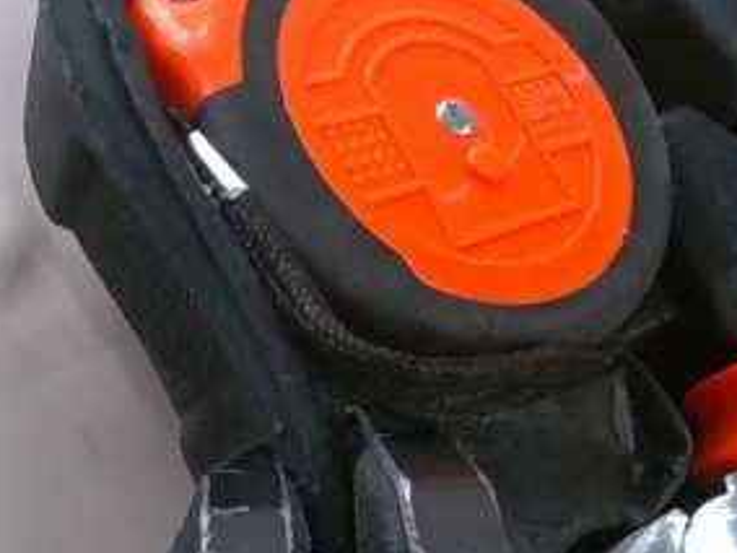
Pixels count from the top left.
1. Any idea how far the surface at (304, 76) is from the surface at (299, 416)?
3.6 cm.
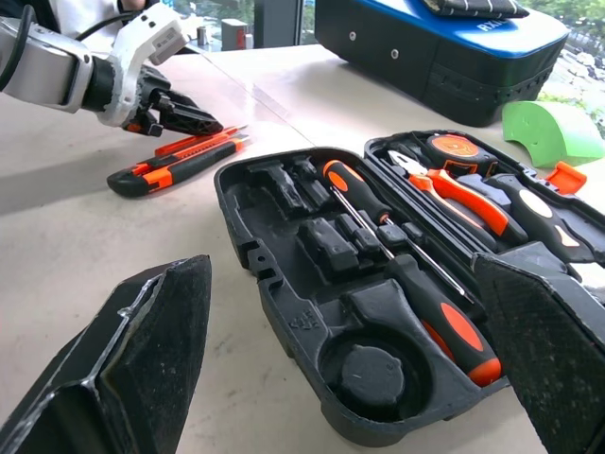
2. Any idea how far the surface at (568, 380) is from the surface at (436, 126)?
46.1 cm.
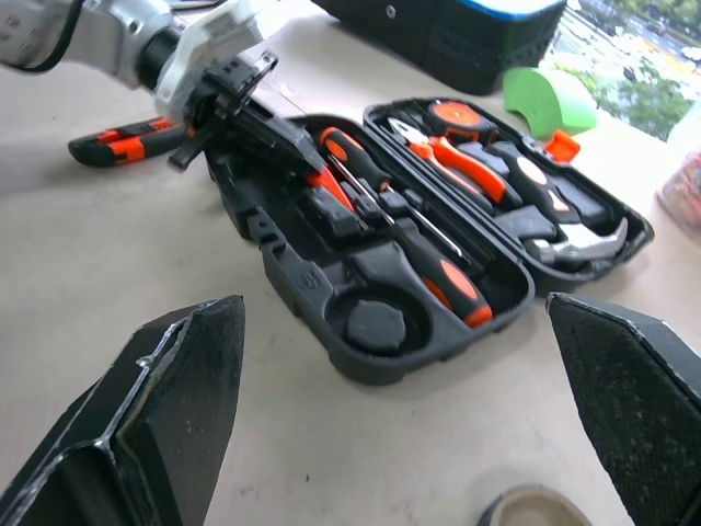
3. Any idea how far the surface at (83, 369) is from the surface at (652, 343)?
23.4 cm.
